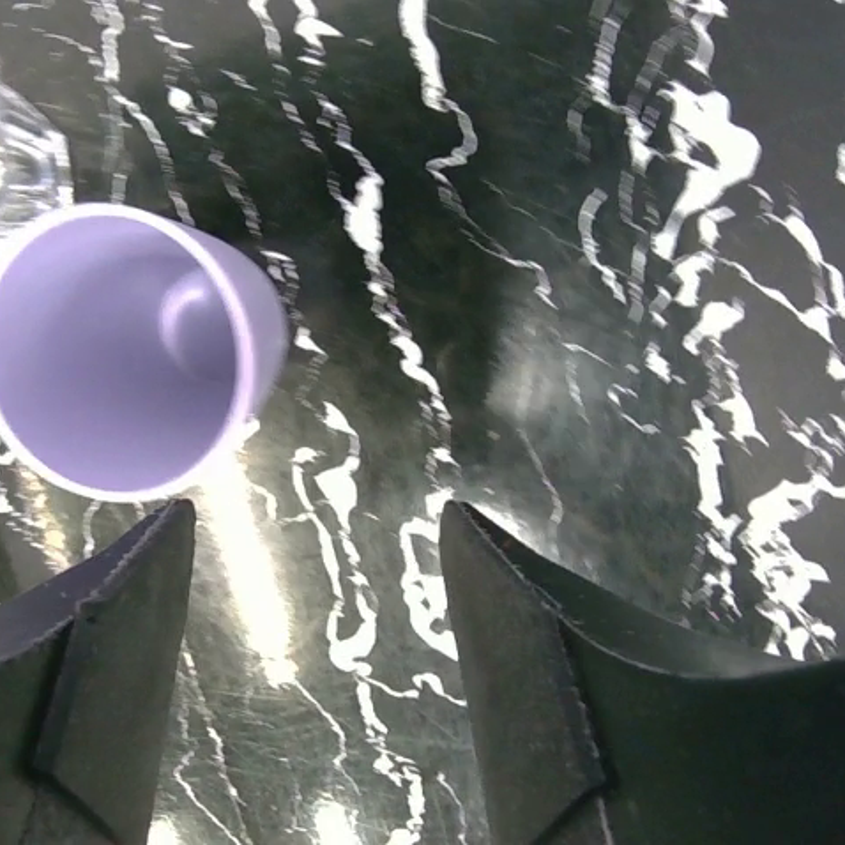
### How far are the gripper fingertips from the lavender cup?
I'd put it at 13.7 cm.

